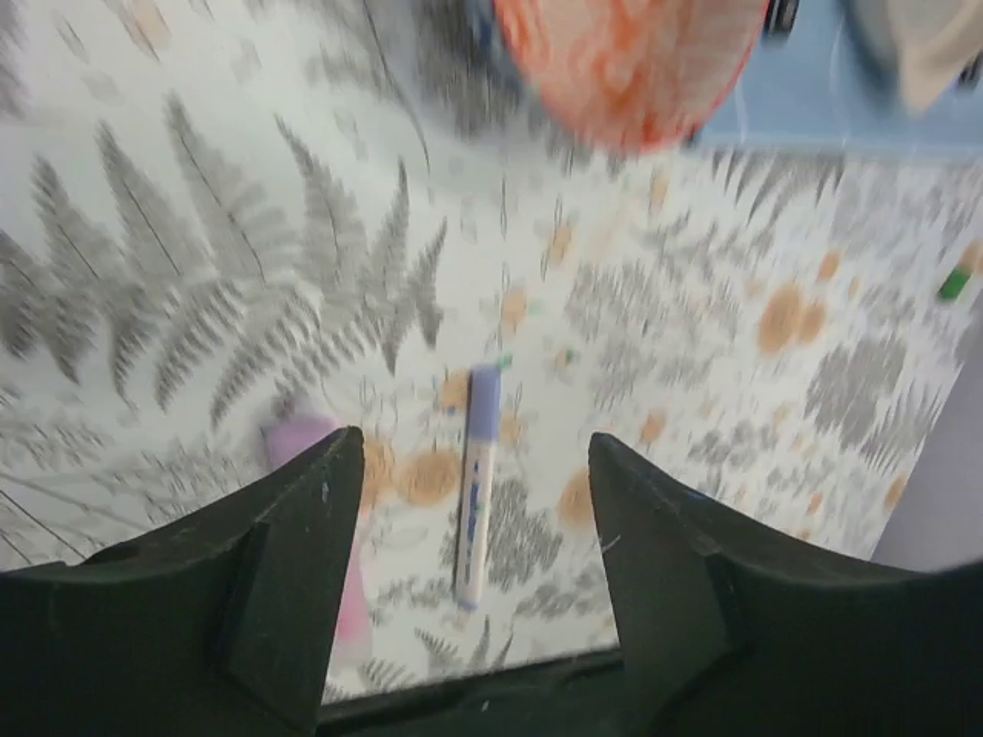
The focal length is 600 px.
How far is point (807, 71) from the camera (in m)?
0.30
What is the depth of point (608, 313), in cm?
29.0
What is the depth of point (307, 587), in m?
0.10
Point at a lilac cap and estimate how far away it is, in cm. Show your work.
Location: (486, 376)
Endpoints: (482, 439), (487, 366)
Span in the image = sqrt((487 - 482)^2 + (439 - 366)^2) = 73 px
Actual span ≈ 3.2 cm
Depth = focal length * actual span / span in the image = 600 * 3.2 / 73 = 26.3 cm
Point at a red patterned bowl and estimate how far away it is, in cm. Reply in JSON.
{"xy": [633, 72], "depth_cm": 21.9}
